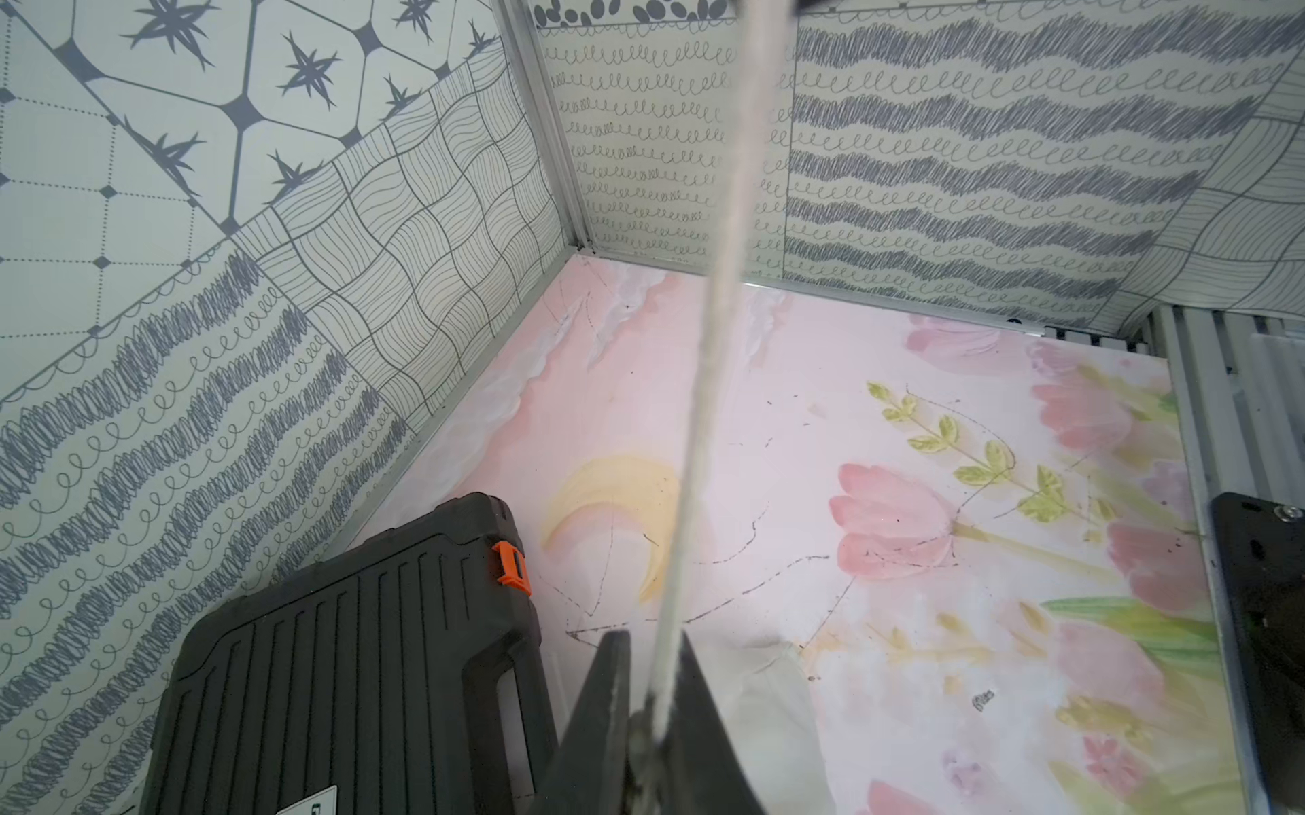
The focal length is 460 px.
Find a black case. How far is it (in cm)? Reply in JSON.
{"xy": [337, 677], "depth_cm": 33.4}
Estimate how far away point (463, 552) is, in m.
0.374
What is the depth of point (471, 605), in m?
0.348
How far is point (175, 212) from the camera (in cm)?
33.5
